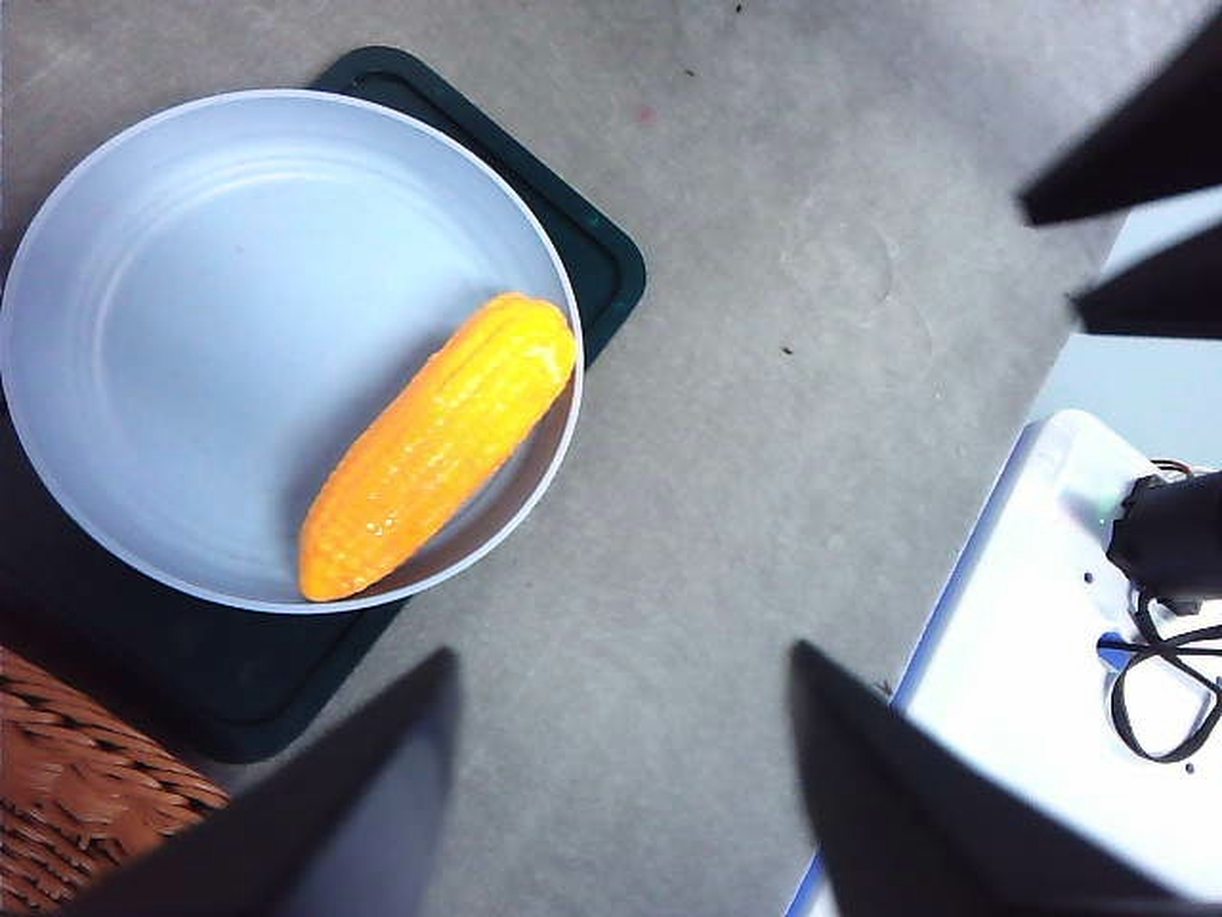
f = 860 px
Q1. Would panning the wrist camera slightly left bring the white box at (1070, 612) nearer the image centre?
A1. no

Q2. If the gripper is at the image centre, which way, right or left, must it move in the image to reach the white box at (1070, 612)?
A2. right

